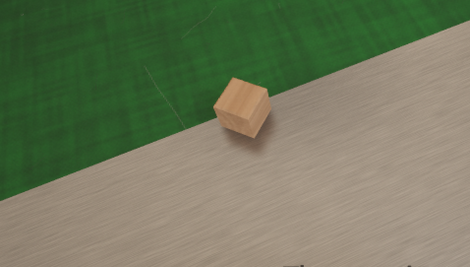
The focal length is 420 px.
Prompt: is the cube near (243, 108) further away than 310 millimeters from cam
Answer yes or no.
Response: no

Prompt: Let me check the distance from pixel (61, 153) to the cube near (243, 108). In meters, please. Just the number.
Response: 0.102

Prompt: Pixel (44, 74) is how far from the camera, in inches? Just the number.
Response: 10.6

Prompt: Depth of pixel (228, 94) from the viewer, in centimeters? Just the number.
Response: 20.8

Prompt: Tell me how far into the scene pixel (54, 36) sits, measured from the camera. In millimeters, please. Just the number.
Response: 285

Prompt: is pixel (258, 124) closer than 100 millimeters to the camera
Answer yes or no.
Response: no

